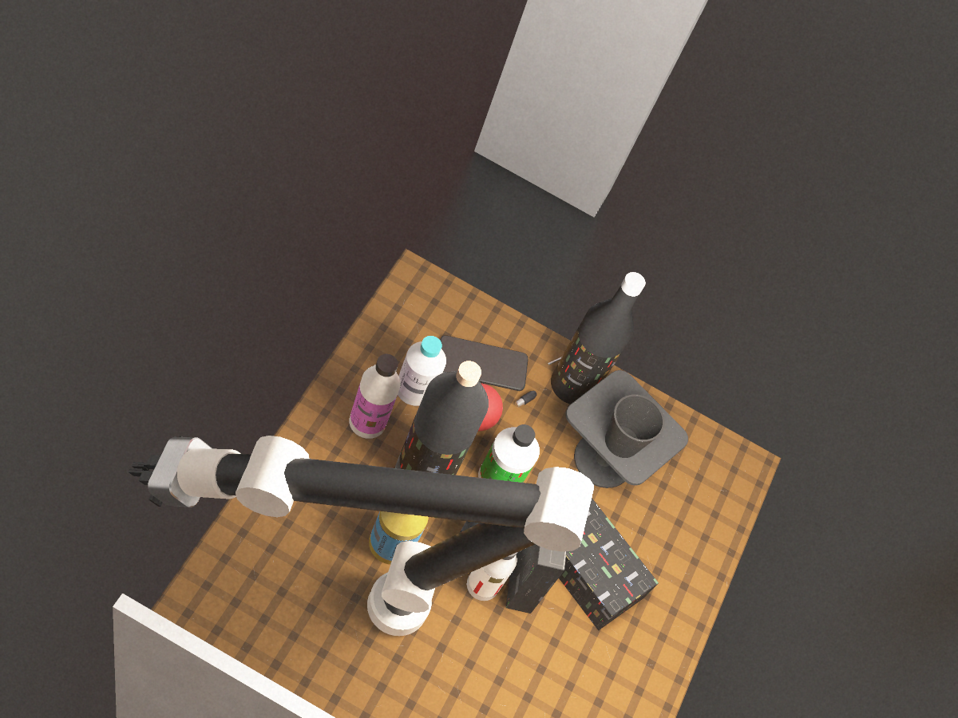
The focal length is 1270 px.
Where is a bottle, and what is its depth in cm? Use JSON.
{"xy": [445, 422], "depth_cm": 168.5}
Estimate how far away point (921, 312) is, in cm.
352.6
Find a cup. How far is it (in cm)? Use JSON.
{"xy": [633, 425], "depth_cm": 187.1}
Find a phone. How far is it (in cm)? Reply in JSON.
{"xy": [490, 361], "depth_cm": 202.5}
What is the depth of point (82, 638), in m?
2.554
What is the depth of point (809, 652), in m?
2.913
